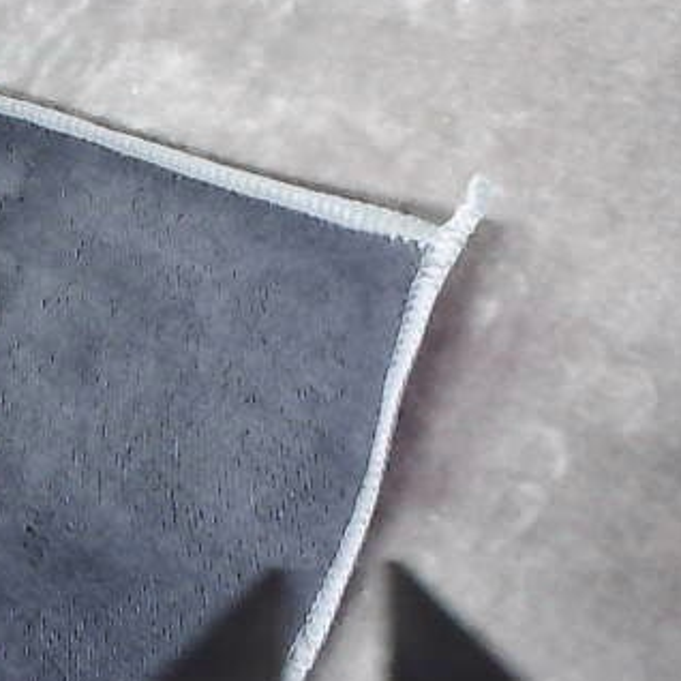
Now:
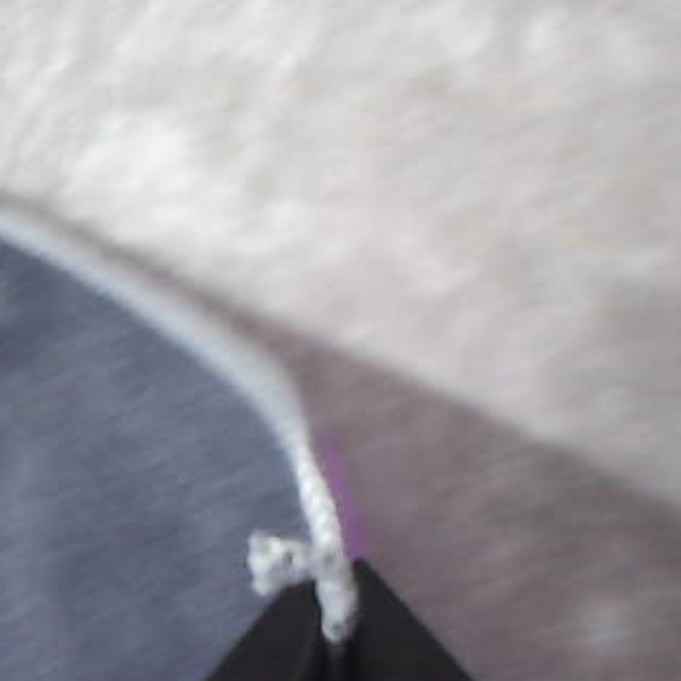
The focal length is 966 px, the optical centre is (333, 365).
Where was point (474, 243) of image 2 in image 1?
[418, 112]
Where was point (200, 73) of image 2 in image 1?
[213, 14]
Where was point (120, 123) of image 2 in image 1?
[140, 46]
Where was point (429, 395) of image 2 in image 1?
[384, 201]
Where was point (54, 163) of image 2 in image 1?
[74, 74]
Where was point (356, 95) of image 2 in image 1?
[339, 28]
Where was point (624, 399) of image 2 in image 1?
[507, 190]
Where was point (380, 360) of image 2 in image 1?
[350, 185]
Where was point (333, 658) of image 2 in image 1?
on the gripper
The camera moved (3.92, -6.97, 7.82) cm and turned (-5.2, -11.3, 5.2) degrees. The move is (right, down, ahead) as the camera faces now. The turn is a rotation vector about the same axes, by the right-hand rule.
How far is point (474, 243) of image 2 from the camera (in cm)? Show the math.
Same point in image 1: (418, 112)
Lens distortion: small
With the camera's turn undone = (418, 112) rotated by (5.2, 11.3, -5.2) degrees = (592, -12)
Disparity in y = -12 − 243 = -255 px
Pixels from centre = -12 − 365 = -377 px
Depth = (focal length × move down − pixels from centre × move ahead) / disparity = (966 × (-6.97) − (-377) × 7.82) / (-255) = (-6733.02 − (-2948.14)) / (-255) = -3784.88 / (-255) = 14.8 cm
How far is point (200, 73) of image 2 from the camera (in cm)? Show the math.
Same point in image 1: (213, 14)
Lens distortion: small
With the camera's turn undone = (213, 14) rotated by (5.2, 11.3, -5.2) degrees = (367, -81)
Disparity in x = 367 − 200 = 167 px
Pixels from centre = 367 − 333 = 34 px
Depth = (focal length × move right − pixels from centre × move ahead) / disparity = (966 × 3.92 − 34 × 7.82) / 167 = (3786.72 − 265.88) / 167 = 3520.84 / 167 = 21.1 cm
